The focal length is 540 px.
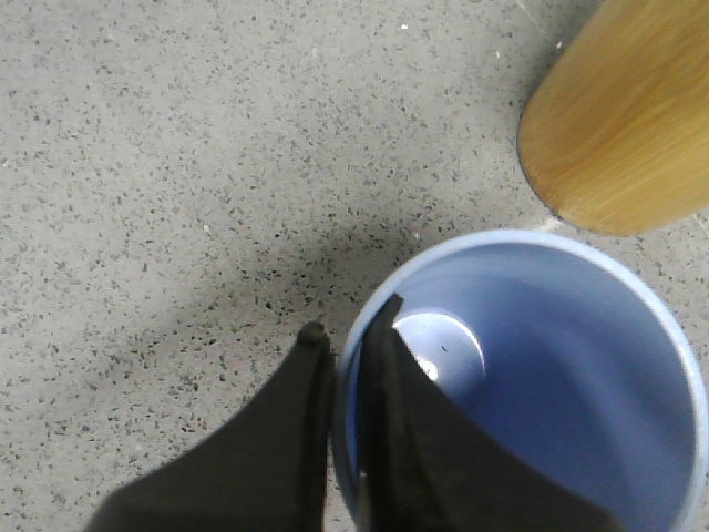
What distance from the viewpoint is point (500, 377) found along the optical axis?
0.183m

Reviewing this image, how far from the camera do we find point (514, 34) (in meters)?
0.253

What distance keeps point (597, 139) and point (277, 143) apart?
129 millimetres

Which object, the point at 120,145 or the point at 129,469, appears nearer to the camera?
the point at 129,469

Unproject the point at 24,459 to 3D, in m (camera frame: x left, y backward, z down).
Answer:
(0.126, -0.209, 0.083)

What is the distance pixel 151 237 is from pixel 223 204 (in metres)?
0.033

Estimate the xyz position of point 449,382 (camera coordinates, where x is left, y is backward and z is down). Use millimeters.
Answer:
(-33, -194, 50)

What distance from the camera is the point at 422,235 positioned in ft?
0.760

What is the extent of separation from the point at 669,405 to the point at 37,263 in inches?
8.94

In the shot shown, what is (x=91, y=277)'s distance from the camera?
8.84 inches

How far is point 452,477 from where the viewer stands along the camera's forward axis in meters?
0.068

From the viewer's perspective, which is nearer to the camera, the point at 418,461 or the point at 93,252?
the point at 418,461

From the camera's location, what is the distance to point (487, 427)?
0.179 metres

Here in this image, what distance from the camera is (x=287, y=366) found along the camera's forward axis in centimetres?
10.0

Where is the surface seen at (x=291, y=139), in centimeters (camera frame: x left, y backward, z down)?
(2.8, -24.0, -4.5)

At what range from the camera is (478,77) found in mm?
248

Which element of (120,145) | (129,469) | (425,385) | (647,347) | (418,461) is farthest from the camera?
(120,145)

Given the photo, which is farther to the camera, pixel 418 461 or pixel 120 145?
pixel 120 145

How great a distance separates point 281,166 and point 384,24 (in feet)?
0.273

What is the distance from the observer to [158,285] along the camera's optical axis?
0.225 metres

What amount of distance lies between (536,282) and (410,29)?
0.155 metres

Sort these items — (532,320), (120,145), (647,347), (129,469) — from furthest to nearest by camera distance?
1. (120,145)
2. (129,469)
3. (532,320)
4. (647,347)

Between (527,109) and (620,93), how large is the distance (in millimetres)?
72
